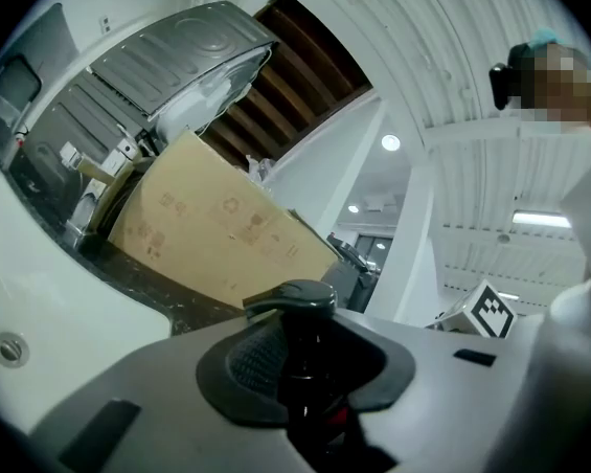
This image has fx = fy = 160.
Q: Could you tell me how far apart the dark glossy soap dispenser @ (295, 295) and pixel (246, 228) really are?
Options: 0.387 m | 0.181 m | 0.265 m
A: 0.265 m
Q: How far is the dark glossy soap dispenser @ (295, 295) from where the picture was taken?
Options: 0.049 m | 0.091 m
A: 0.091 m
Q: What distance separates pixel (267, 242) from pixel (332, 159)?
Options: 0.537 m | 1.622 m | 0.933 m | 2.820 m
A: 0.933 m
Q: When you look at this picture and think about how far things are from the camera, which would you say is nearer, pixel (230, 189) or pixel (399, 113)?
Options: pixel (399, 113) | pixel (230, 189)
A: pixel (230, 189)
